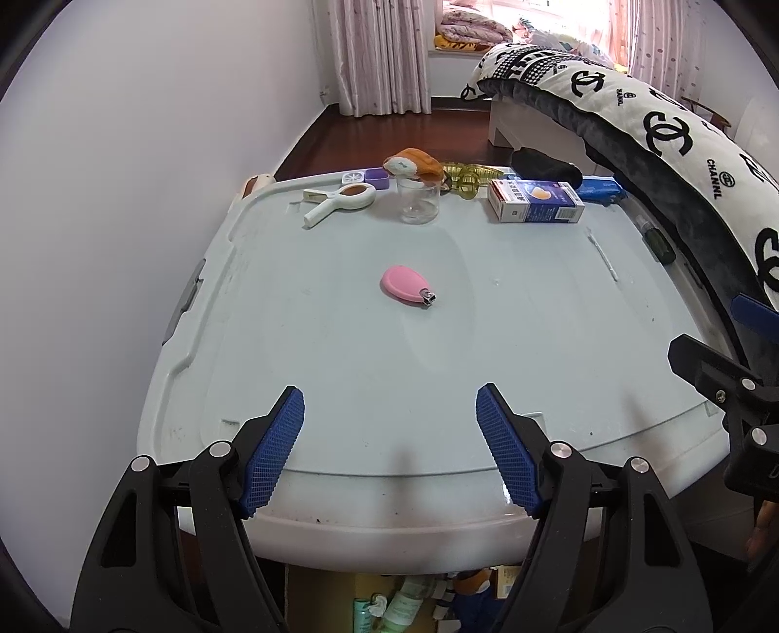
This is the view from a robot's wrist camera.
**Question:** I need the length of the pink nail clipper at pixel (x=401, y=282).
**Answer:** around 52 mm

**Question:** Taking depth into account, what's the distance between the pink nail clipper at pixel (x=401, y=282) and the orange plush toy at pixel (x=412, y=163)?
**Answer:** around 128 mm

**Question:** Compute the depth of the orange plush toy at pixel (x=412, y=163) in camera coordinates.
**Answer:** around 279 mm

